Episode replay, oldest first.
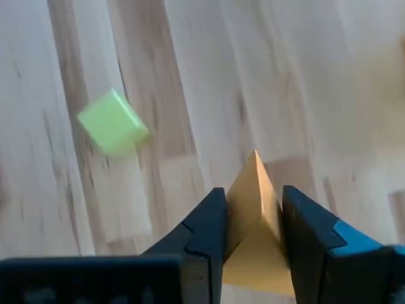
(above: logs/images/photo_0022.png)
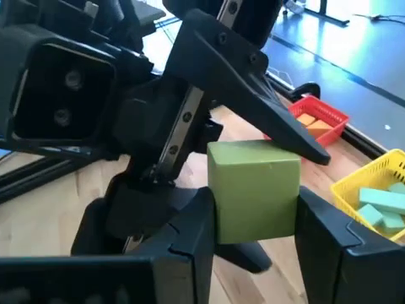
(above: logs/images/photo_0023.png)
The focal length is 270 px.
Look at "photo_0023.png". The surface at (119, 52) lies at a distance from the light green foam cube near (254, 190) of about 95 mm.
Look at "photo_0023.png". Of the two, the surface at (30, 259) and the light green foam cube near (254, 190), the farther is the light green foam cube near (254, 190).
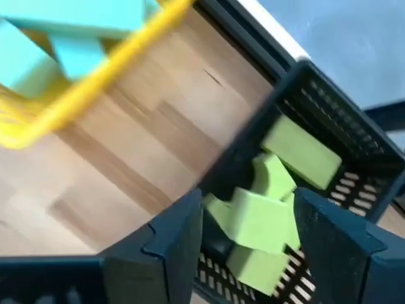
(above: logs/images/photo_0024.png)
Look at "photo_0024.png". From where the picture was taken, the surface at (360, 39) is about 1173 mm away.
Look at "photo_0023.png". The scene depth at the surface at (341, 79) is 2182 mm.
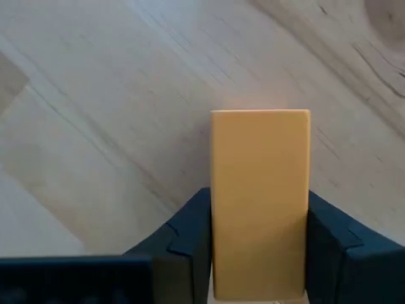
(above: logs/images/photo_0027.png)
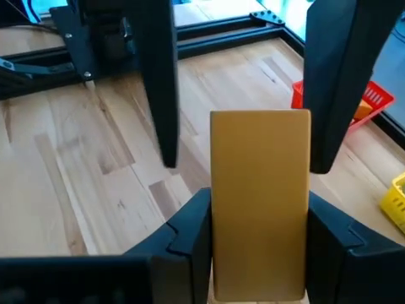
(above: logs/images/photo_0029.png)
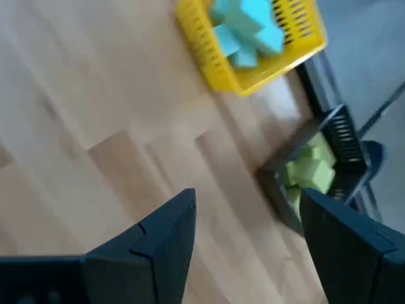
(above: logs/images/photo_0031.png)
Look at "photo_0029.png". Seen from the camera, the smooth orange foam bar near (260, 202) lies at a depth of 80 mm.
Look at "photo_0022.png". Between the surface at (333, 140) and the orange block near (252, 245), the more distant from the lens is the surface at (333, 140).
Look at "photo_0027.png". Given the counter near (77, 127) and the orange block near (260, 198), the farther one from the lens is the counter.
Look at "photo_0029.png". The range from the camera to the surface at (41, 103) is 434 mm.
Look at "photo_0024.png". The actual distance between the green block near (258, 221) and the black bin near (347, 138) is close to 104 mm.
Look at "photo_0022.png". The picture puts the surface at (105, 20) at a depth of 220 mm.
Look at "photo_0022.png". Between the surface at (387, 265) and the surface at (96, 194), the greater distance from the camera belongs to the surface at (96, 194).
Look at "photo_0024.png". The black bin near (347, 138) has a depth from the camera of 202 mm.
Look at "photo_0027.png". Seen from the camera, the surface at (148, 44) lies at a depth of 107 mm.
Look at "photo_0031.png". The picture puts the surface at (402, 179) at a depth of 2327 mm.
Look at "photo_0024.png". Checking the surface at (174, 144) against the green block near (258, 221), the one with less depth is the green block near (258, 221).
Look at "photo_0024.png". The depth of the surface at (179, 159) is 212 mm.
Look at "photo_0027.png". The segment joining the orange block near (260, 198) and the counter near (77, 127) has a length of 81 mm.
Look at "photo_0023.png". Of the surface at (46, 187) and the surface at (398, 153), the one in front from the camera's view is the surface at (398, 153).
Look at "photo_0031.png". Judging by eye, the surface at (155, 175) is 265 mm from the camera.
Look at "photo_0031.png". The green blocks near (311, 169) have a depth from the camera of 297 mm.
